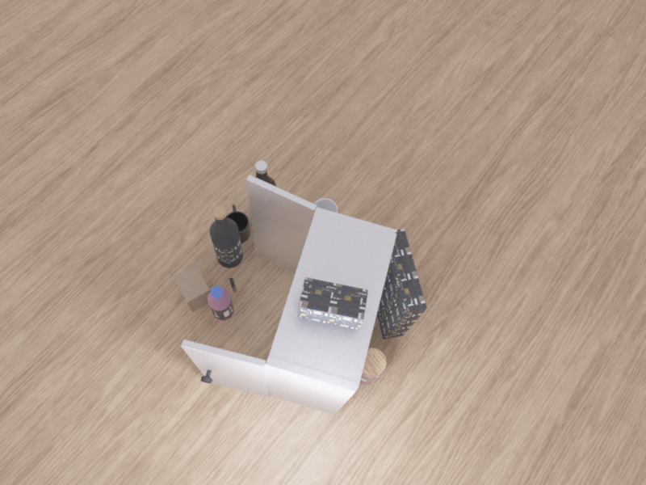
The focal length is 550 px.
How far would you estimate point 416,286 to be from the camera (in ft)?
4.363

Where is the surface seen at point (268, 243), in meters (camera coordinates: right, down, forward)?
(-0.149, 0.003, 1.505)

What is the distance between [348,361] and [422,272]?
64.5 centimetres

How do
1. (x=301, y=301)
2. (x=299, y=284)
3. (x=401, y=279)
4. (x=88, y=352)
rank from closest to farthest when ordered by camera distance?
1. (x=301, y=301)
2. (x=299, y=284)
3. (x=401, y=279)
4. (x=88, y=352)

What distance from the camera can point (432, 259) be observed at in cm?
167.1

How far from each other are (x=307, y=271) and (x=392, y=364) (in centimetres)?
53.5

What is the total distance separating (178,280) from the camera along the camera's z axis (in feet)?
4.889

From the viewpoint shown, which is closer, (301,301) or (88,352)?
(301,301)

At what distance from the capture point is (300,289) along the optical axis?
3.695 feet

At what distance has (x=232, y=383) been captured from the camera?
139.6 centimetres

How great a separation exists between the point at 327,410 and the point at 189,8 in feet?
4.861

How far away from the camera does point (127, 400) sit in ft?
4.767

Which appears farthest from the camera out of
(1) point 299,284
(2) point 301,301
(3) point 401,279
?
(3) point 401,279

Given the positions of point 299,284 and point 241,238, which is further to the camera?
point 241,238

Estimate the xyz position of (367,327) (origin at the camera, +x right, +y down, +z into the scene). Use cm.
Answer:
(9.0, 17.1, 110.5)

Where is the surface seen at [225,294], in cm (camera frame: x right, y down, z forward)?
(-25.3, 13.5, 142.9)

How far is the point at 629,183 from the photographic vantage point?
1.826 m

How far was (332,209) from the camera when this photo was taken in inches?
65.14

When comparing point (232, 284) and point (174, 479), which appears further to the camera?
point (232, 284)

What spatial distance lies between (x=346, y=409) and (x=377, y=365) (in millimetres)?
183

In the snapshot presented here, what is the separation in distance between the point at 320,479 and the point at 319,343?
52.2 cm

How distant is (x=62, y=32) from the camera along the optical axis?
190.5cm

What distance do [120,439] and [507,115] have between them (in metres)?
1.572
